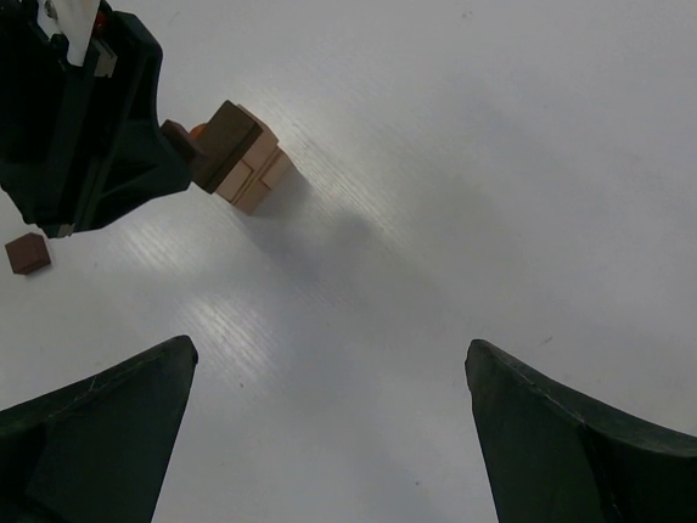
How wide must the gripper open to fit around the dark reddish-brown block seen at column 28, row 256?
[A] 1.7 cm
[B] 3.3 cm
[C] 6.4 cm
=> [B]
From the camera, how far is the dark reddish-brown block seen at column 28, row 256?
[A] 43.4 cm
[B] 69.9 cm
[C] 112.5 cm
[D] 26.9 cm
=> [A]
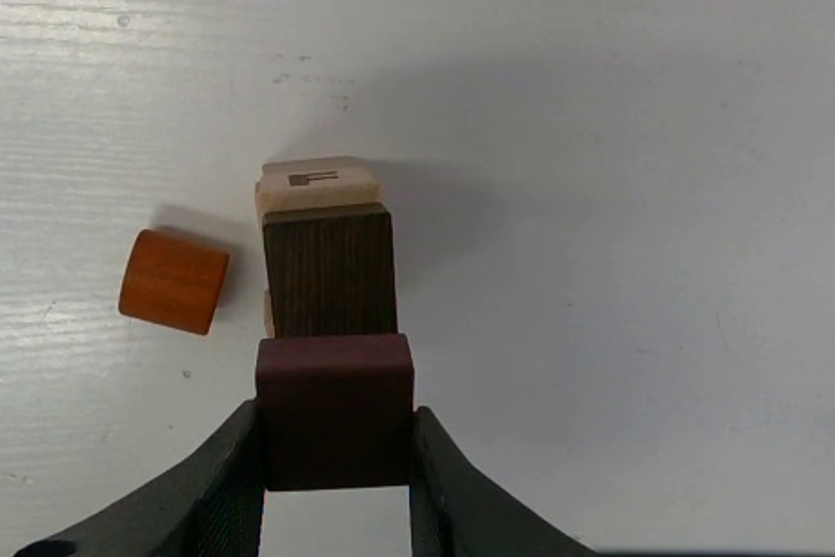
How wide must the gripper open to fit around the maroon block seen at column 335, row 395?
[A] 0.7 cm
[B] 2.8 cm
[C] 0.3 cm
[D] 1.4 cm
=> [B]
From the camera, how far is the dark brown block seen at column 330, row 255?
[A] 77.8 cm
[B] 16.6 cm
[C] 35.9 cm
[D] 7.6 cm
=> [B]
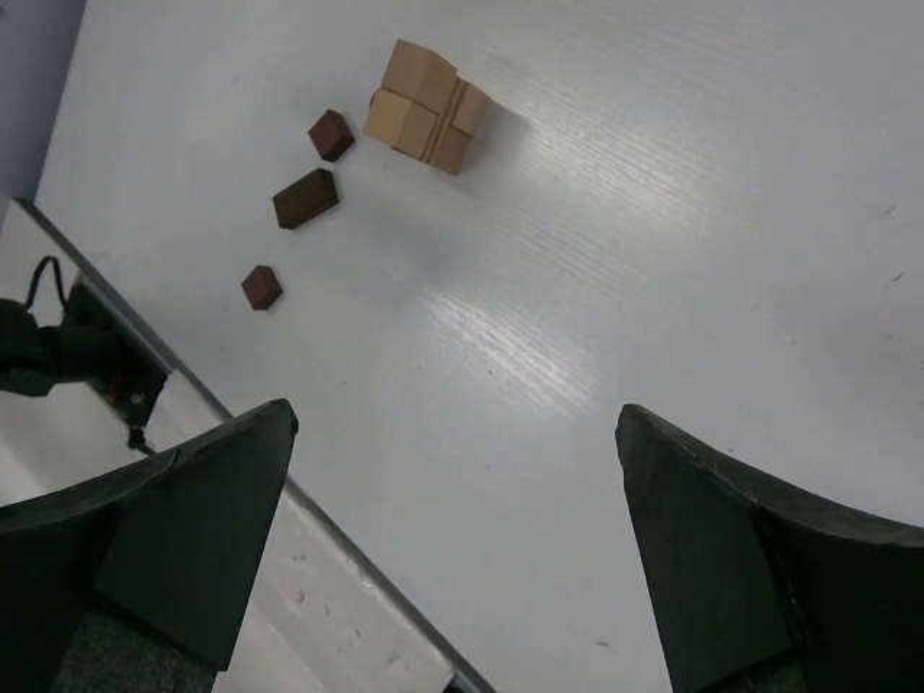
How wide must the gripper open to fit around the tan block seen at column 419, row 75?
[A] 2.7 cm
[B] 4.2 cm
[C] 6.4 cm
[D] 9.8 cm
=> [B]
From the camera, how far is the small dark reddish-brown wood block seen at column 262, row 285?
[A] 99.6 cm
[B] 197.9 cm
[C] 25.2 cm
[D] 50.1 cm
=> [D]
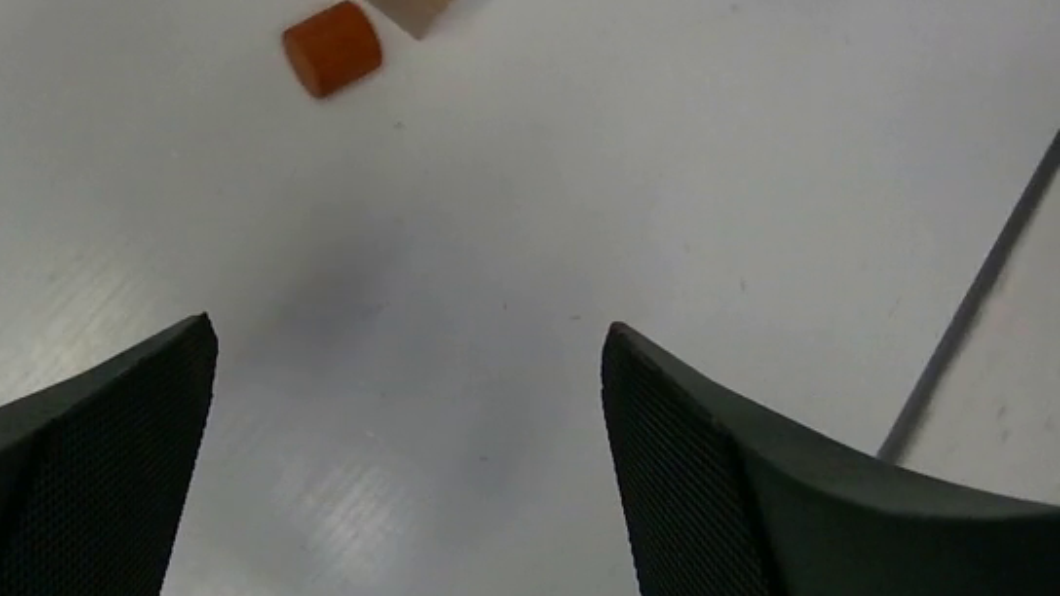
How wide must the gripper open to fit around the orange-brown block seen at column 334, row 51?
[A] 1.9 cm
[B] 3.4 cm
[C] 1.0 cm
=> [B]
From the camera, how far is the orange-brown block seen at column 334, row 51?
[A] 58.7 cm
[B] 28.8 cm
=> [B]
